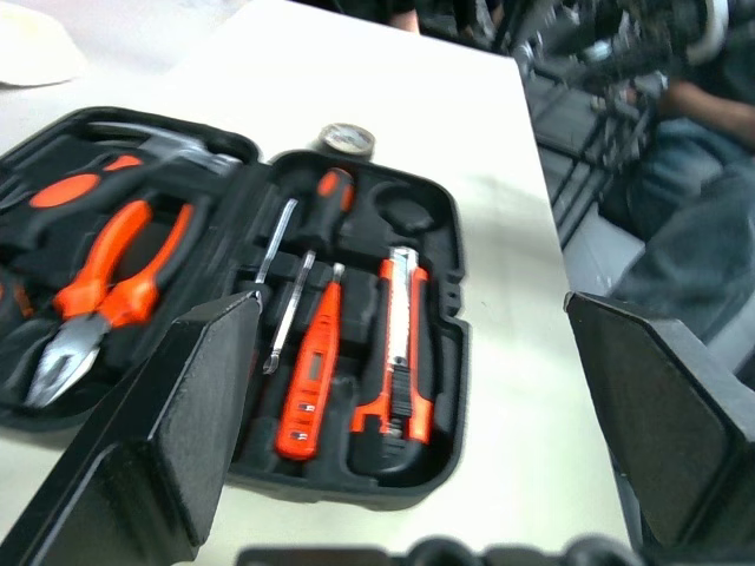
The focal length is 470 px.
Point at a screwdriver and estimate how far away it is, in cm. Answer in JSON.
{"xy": [297, 433], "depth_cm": 20.4}
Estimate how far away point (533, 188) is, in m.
0.45
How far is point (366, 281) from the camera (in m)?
0.28
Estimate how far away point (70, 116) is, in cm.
31.7
